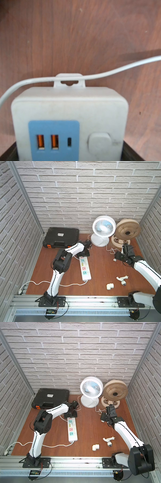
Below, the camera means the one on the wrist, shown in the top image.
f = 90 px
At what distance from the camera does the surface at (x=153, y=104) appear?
0.097 metres
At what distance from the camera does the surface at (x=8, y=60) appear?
0.073 metres
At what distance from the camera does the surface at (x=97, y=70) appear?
0.083 metres
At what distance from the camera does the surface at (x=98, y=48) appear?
0.079 metres
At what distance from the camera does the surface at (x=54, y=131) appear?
0.060 metres
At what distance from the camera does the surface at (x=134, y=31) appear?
0.079 metres
